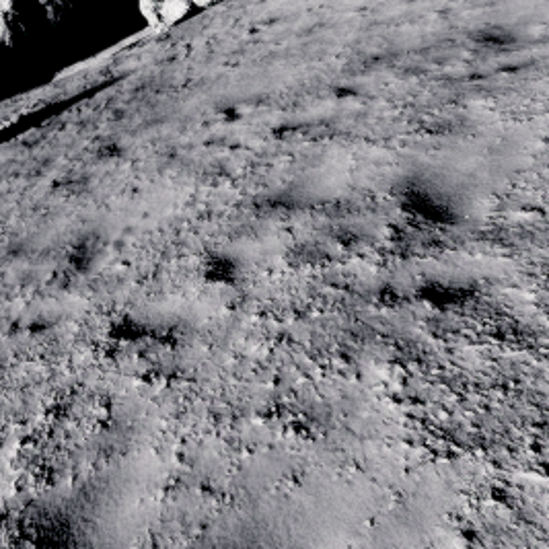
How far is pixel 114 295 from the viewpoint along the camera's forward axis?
6642 millimetres

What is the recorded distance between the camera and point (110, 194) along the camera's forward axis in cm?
948

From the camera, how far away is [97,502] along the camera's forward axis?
4092mm

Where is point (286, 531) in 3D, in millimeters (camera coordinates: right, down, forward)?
(67, 1389, 3373)

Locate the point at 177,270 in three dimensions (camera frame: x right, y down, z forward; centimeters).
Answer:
(-94, 0, 655)

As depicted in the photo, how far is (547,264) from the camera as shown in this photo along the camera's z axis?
14.8 feet

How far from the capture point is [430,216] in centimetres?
564

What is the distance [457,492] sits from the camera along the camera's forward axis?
10.5 feet

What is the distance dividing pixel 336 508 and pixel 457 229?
9.01ft

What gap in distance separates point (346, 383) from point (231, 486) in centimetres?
101

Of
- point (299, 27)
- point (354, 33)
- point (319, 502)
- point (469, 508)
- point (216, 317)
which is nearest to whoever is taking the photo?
point (469, 508)

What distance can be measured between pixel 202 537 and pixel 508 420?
183cm

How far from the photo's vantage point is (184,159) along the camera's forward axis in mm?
9522

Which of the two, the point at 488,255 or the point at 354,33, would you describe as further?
the point at 354,33

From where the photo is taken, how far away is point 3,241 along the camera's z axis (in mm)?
9578

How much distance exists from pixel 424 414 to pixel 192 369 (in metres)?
1.96

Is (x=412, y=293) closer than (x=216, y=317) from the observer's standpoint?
Yes

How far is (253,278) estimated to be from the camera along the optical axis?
5841 millimetres

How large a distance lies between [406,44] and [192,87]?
4840 mm

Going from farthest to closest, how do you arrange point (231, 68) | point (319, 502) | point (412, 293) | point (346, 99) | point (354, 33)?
point (231, 68), point (354, 33), point (346, 99), point (412, 293), point (319, 502)

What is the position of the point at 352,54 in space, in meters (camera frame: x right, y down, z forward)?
(1.22, -3.30, 10.79)

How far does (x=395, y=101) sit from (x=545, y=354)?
504 cm
